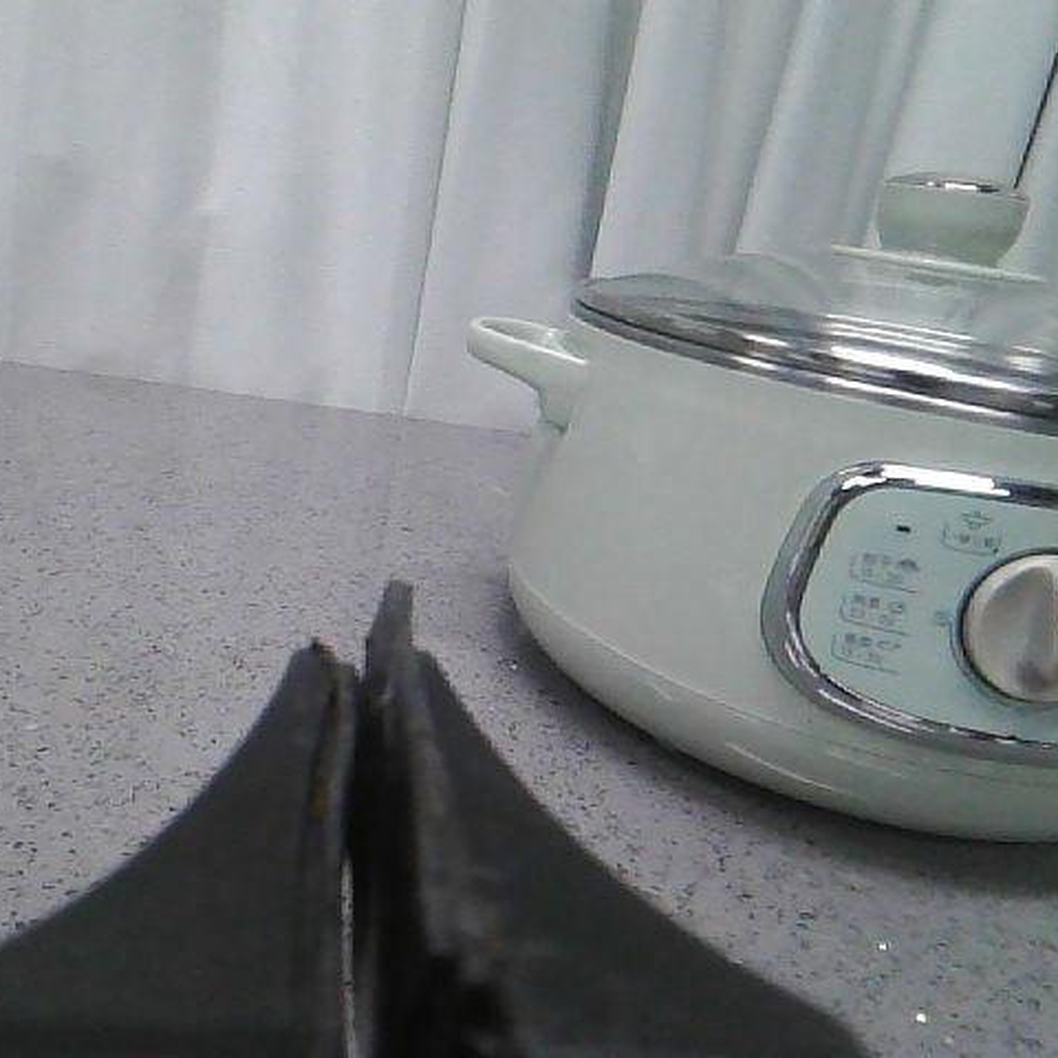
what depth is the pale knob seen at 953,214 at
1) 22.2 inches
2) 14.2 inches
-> 2
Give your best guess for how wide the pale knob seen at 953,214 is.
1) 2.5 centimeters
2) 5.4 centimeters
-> 1
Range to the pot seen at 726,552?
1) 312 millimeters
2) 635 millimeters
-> 1
